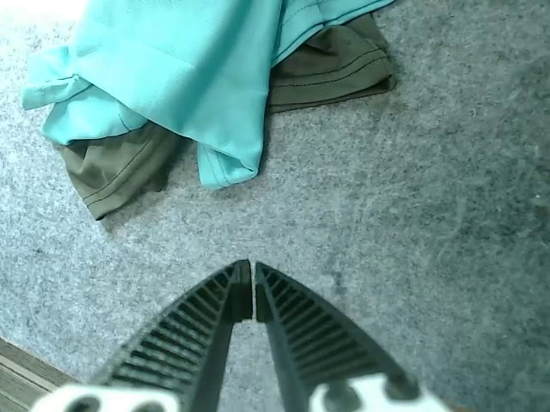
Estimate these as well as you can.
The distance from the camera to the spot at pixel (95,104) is 24.9 cm.
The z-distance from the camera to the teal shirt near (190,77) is 22.7 cm.
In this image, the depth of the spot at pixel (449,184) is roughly 22.8 cm.
